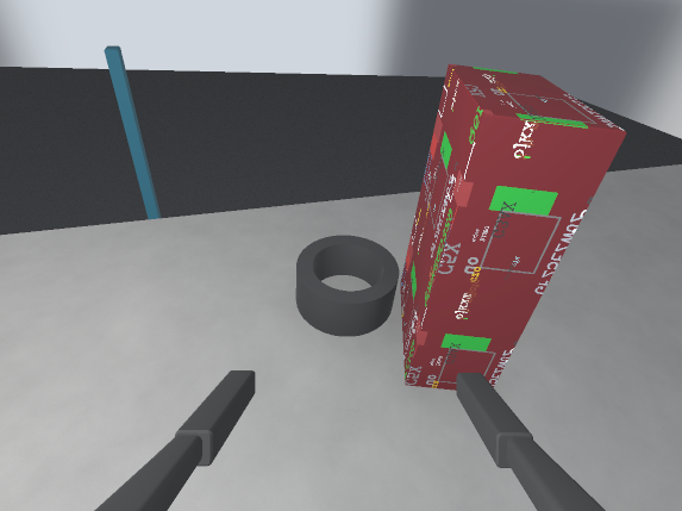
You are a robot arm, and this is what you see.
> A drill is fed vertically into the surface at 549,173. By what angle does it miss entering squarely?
about 90°
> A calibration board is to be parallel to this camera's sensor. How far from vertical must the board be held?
about 39°
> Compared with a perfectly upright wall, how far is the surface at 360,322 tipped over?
about 0°
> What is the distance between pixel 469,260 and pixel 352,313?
about 14.7 cm
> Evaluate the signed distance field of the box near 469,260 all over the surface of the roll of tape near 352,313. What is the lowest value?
about 1.0 cm
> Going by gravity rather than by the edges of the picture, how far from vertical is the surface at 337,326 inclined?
about 0°
